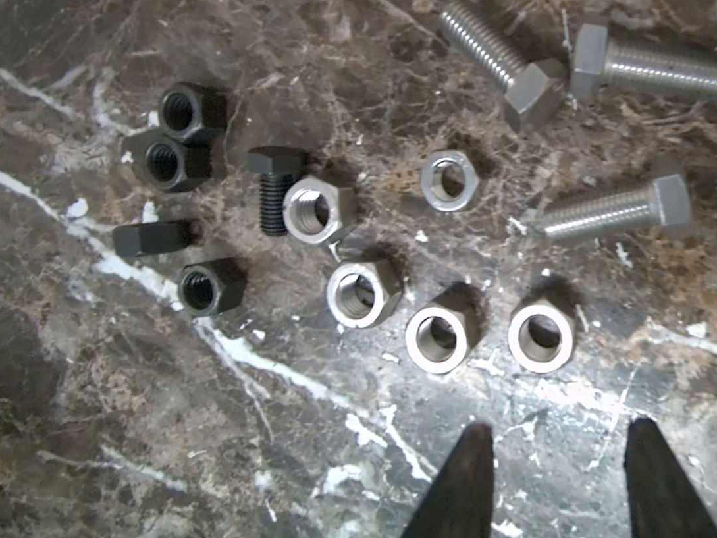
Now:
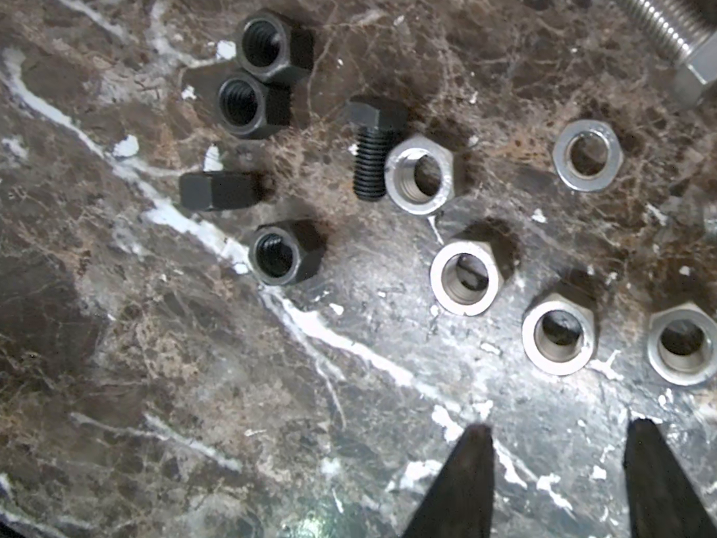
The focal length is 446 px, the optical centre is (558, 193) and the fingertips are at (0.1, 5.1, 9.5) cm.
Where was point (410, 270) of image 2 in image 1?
[318, 294]
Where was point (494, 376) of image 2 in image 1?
[395, 382]
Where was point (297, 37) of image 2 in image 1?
[208, 102]
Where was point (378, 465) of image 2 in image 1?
[304, 474]
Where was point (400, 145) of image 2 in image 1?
[294, 186]
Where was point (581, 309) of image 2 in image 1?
[456, 314]
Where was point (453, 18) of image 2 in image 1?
[338, 74]
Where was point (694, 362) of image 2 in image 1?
[553, 352]
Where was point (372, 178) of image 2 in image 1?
[274, 216]
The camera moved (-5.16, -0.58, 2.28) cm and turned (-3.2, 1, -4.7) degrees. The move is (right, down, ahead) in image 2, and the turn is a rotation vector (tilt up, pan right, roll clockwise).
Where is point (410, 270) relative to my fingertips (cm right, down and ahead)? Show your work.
Same point in image 1: (318, 294)
Lens distortion: small
With the camera's turn undone = (318, 294) rotated by (3.2, -1, 4.7) degrees = (304, 249)
Parallax in x = 304 − 410 = -106 px
Pixels from centre = 304 − 558 = -254 px
Depth = (focal length × move right − pixels from centre × move ahead) ÷ parallax = (446 × (-5.16) − (-254) × 2.28) ÷ (-106) = (-2301.36 − (-579.12)) ÷ (-106) = -1722.24 ÷ (-106) = 16.2 cm
Right of the camera ≈ -5.4 cm
Down from the camera ≈ 2.6 cm
Offset = (right, down, depth) − fingertips = (-5.4, 2.6, 16.2) − (0.1, 5.1, 9.5) = (-5.5, -2.5, 6.7) cm
Between the fingers? no
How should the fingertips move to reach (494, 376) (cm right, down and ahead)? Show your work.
Same point in image 1: (395, 382)
Lens distortion: small
With the camera's turn undone = (395, 382) rotated by (3.2, -1, 4.7) degrees = (376, 340)
Parallax in x = 376 − 494 = -118 px
Pixels from centre = 376 − 558 = -182 px
Depth = (focal length × move right − pixels from centre × move ahead) ÷ parallax = (446 × (-5.16) − (-182) × 2.28) ÷ (-118) = (-2301.36 − (-414.96)) ÷ (-118) = -1886.4 ÷ (-118) = 16.0 cm
Right of the camera ≈ -2.3 cm
Down from the camera ≈ 6.1 cm
Offset = (right, down, depth) − fingertips = (-2.3, 6.1, 16.0) − (0.1, 5.1, 9.5) = (-2.4, 1.0, 6.5) cm
Between the fingers? no
